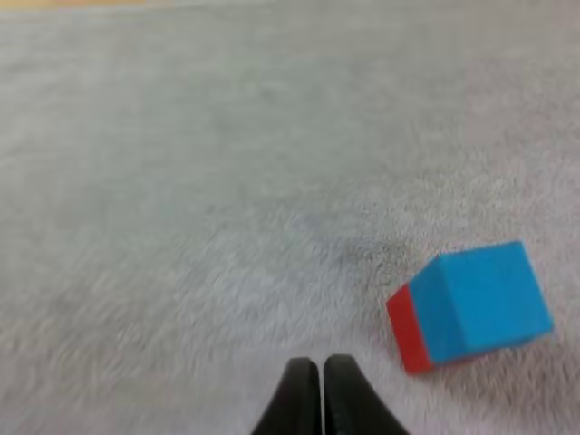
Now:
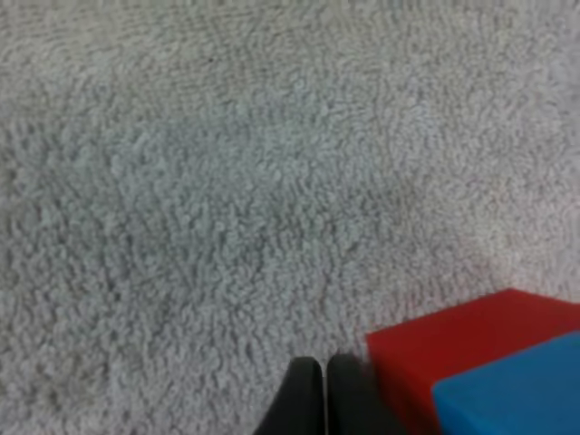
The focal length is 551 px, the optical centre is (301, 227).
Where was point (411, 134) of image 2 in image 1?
[404, 208]
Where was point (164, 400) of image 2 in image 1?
[302, 301]
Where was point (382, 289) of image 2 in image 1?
[394, 267]
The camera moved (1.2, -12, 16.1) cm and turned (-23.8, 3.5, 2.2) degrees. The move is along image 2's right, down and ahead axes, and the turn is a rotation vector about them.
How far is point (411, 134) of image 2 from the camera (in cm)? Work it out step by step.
Same point in image 1: (404, 208)
Lens distortion: small
With the camera's turn undone = (404, 208) rotated by (23.8, -3.5, -2.2) degrees = (373, -41)
Disparity in y = -41 - 134 = -175 px
Pixels from centre = -41 - 227 = -268 px
Depth = (focal length * move down - pixels from centre * move ahead) / disparity = (551 * (-12) - (-268) * 16.1) / (-175) = (-6612 - (-4314.8)) / (-175) = -2297.2 / (-175) = 13.1 cm
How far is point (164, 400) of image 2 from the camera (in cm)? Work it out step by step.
Same point in image 1: (302, 301)
Lens distortion: small
With the camera's turn undone = (302, 301) rotated by (23.8, -3.5, -2.2) degrees = (266, 68)
Disparity in y = 68 - 400 = -332 px
Pixels from centre = 68 - 227 = -159 px
Depth = (focal length * move down - pixels from centre * move ahead) / disparity = (551 * (-12) - (-159) * 16.1) / (-332) = (-6612 - (-2559.9)) / (-332) = -4052.1 / (-332) = 12.2 cm
